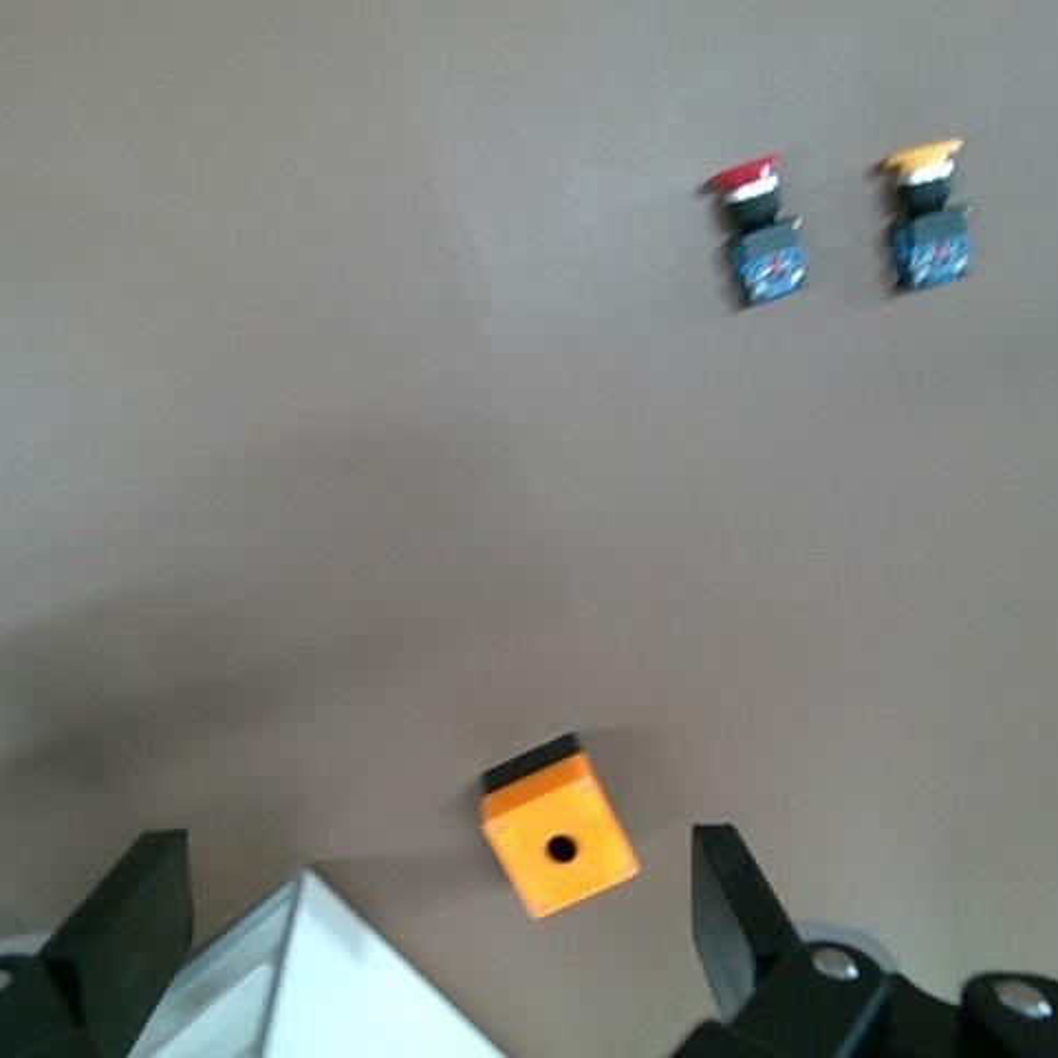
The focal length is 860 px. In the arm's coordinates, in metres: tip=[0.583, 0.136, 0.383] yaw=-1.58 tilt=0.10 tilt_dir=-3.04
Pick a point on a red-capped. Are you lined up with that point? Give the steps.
Red-capped: at (735, 177)
Spot straight below the gripper: (466, 496)
Offset right in the picture ≈ 0.154 m
Offset up in the picture ≈ 0.185 m
Picture right, in the arm's axes = (cos(yaw), sin(yaw)) = (cos(-1.58), sin(-1.58)) = (-0.009, -1.000)
Picture up, in the arm's axes = (-sin(yaw), cos(yaw)) = (1.000, -0.009)
Move = offset right × picture right + offset up × picture up = 0.154 × (-0.009, -1.000) + 0.185 × (1.000, -0.009) = (0.184, -0.156) m
Target = tip + move = (0.583, 0.136) + (0.184, -0.156) = (0.767, -0.020) m
Length of the move = √(0.184² + (-0.156)²) = 0.241 m
Lined up (within 0.02 m)? 0.241 ≥ 0.02, so no
